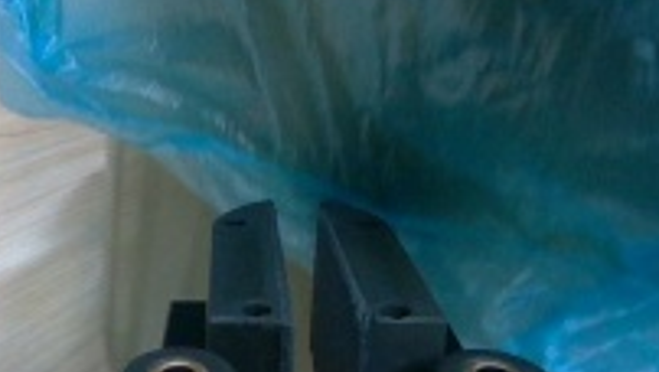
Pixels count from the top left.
Q1. Which lies at the greater depth: point (412,360) or point (47,158)? Answer in JSON.
A1. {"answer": "point (47,158)"}

Q2. Is the camera more than 10cm away from point (96,272)? Answer in JSON.
A2. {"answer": true}

Q3. Say the depth of point (614,76). [centimeters] Answer in JSON.
A3. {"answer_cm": 10}

Q4. Of point (17,203) and point (477,70), which is a longer way from the camera? Answer in JSON.
A4. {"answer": "point (17,203)"}

